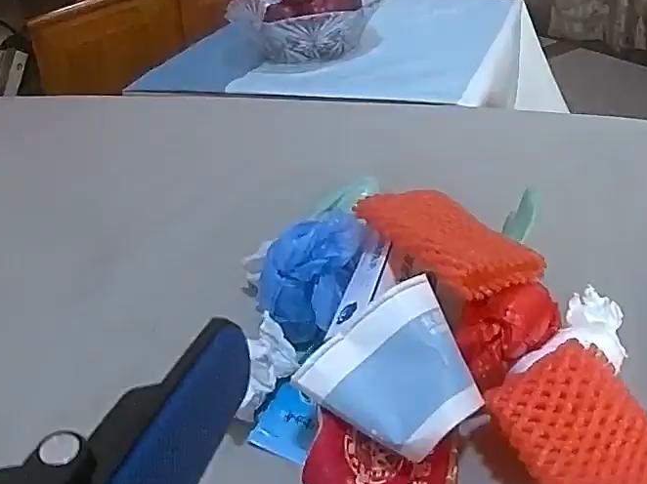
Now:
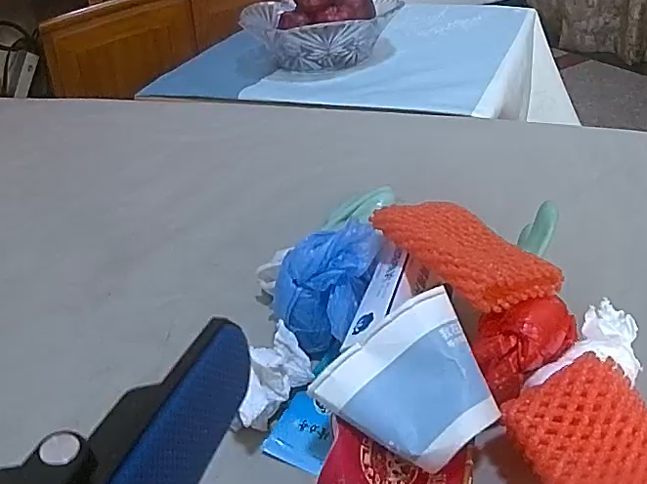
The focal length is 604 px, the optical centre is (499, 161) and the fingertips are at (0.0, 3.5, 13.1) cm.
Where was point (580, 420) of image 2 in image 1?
[563, 407]
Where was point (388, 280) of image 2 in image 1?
[372, 269]
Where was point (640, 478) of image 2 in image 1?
[625, 465]
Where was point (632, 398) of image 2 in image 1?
[616, 385]
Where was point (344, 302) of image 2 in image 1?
[328, 292]
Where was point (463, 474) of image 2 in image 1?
[448, 463]
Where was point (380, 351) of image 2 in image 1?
[362, 340]
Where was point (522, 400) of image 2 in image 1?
[505, 388]
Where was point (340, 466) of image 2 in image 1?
[324, 456]
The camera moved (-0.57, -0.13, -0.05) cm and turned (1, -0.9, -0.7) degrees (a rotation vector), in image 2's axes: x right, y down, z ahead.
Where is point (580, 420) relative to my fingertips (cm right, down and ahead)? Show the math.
Same point in image 1: (563, 407)
Lens distortion: too large to triangulate
Depth ~ 28.1 cm
Right of the camera ~ 4.0 cm
Down from the camera ~ 13.0 cm
From the fingertips = (right, down, depth) - fingertips = (4.0, 13.0, 28.1) - (0.0, 3.5, 13.1) = (4.0, 9.5, 15.0) cm
If I closed now, would that point be between the fingertips? no
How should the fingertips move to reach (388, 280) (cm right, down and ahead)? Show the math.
Same point in image 1: (372, 269)
Lens distortion: small
Without the rotation = (372, 269) rotated by (-1, 0.9, 0.7) degrees = (380, 278)
Disparity in x = 380 - 388 = -8 px, too small to triangulate
Depth ~ 36.2 cm
Right of the camera ~ -6.8 cm
Down from the camera ~ 7.3 cm
From the fingertips = (right, down, depth) - fingertips = (-6.8, 7.3, 36.2) - (0.0, 3.5, 13.1) = (-6.8, 3.8, 23.1) cm
If I closed now, would that point be between the fingertips? no
